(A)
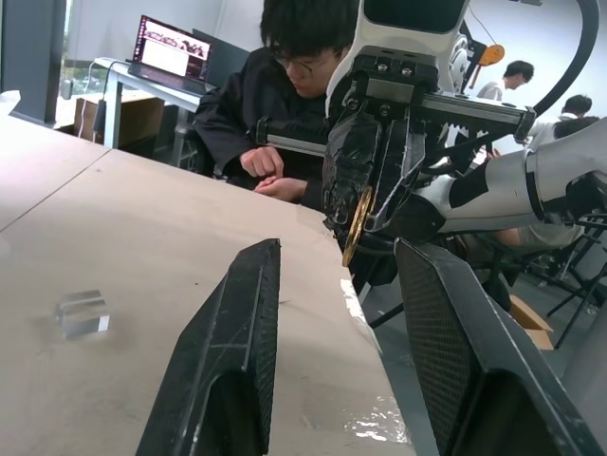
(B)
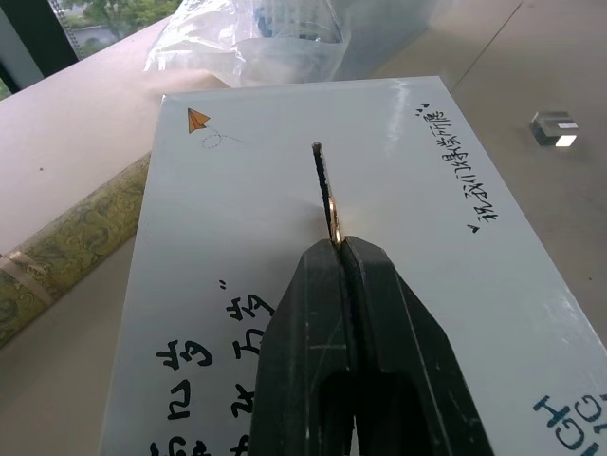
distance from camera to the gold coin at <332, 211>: 121 millimeters.
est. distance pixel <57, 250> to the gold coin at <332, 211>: 210 millimeters.
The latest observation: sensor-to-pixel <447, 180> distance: 134 millimeters.
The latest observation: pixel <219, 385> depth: 93 millimeters.
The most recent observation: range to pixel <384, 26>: 402 millimeters.
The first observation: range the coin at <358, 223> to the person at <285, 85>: 877 millimeters.
